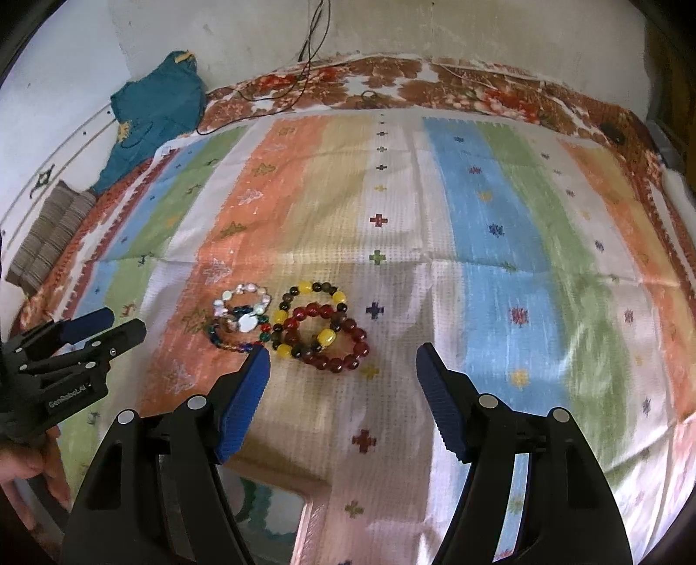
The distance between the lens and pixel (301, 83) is 618 mm.
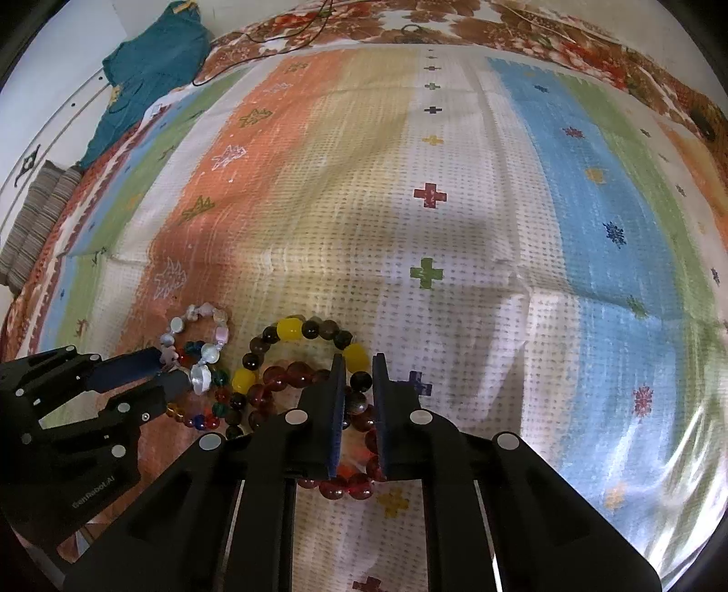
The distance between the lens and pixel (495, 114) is 193 mm.
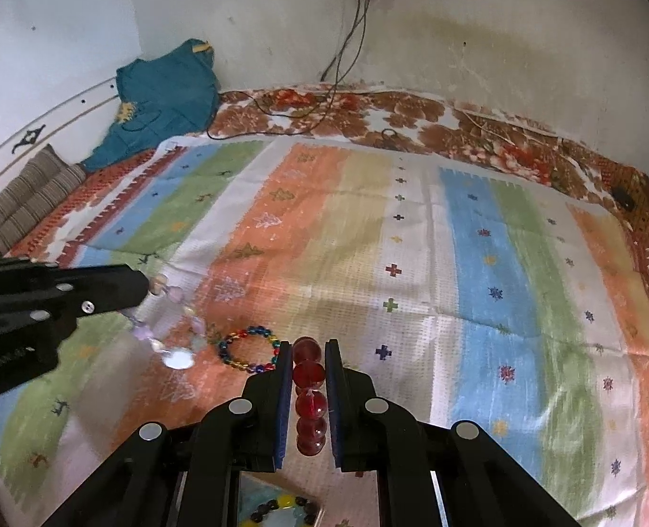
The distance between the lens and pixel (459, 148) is 631 mm.
